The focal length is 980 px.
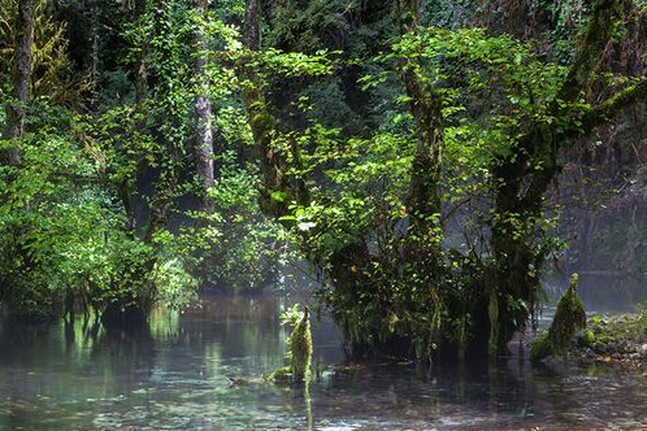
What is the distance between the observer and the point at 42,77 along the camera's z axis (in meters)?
30.0

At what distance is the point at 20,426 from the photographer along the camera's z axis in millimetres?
12010

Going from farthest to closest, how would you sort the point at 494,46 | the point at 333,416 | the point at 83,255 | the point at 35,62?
the point at 35,62, the point at 83,255, the point at 494,46, the point at 333,416

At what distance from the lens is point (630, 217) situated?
119 ft

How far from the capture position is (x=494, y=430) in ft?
39.6

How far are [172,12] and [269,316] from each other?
8747 millimetres

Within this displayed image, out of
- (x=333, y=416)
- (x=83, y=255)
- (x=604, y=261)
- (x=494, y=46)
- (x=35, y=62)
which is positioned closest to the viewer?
(x=333, y=416)

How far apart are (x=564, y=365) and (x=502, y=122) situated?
4591 millimetres

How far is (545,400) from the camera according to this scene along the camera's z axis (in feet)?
46.6

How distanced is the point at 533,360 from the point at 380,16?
18.8 m

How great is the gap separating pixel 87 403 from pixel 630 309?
1748cm

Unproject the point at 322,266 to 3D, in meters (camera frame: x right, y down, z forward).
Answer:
(-0.01, 0.94, 17.98)

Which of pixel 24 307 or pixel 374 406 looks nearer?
pixel 374 406

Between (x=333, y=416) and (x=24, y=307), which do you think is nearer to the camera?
(x=333, y=416)

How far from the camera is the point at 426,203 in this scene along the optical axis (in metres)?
17.2

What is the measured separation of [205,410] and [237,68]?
25.2 feet

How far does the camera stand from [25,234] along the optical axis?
71.0 ft

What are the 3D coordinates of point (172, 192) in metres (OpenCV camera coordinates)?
(-3.67, -0.55, 23.56)

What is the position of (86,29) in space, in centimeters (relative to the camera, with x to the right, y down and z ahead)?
(-843, -664, 3447)

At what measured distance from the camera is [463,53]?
18.3m

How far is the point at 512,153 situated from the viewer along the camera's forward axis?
1723 centimetres

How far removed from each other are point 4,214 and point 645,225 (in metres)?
23.9
